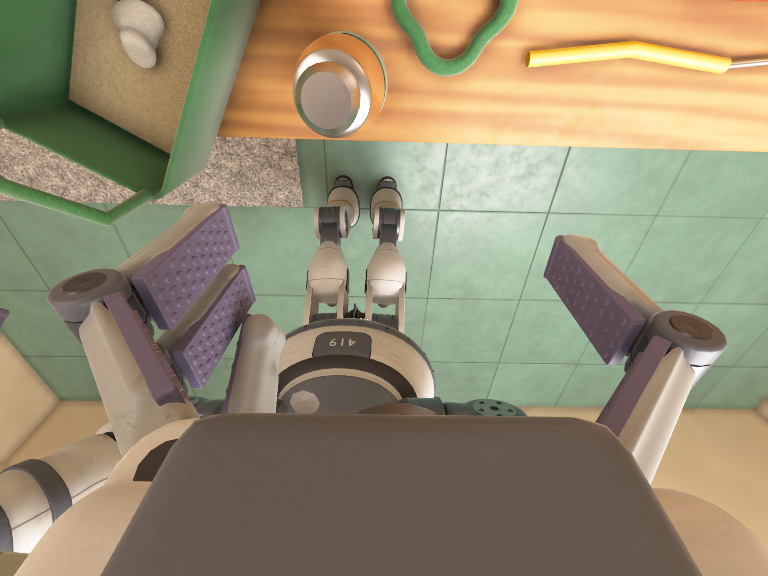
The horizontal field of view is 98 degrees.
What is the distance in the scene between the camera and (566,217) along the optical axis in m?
1.382

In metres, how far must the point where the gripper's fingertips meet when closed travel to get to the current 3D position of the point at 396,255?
0.743

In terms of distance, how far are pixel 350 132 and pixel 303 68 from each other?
52 mm

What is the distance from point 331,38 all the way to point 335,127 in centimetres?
8.8

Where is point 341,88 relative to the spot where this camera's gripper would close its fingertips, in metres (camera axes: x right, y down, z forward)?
(-0.032, -0.119, 0.088)

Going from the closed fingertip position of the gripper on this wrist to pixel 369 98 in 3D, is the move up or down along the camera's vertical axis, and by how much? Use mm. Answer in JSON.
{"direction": "up", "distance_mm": 129}

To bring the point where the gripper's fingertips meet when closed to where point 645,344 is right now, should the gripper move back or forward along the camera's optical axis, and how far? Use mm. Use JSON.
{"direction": "back", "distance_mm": 45}

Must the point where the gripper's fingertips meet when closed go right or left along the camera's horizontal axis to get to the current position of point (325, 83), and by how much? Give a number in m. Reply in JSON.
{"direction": "left", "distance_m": 0.042}

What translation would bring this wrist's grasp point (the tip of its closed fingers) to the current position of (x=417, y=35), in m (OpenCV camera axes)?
(0.038, -0.302, 0.284)

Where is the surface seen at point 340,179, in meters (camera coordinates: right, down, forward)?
(-0.165, -0.411, 1.265)

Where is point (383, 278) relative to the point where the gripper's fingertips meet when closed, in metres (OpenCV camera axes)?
(-0.005, -0.011, 0.697)

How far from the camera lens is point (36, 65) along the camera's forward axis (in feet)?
1.340

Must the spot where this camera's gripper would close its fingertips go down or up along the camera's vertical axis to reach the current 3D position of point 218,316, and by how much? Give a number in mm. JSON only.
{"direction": "down", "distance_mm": 23}

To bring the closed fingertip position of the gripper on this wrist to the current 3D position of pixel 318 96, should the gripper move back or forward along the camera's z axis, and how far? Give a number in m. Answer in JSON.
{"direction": "forward", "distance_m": 0.091}

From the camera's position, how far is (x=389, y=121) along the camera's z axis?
50.0cm

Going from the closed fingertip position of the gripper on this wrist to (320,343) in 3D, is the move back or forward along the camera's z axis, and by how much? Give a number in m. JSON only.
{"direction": "forward", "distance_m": 0.408}

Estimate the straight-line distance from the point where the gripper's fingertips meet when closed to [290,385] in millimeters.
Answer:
433

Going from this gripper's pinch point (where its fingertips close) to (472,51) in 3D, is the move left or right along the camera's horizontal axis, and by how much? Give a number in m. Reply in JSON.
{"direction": "right", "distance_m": 0.112}

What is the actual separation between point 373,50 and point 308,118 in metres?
0.134

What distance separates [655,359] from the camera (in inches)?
2.98
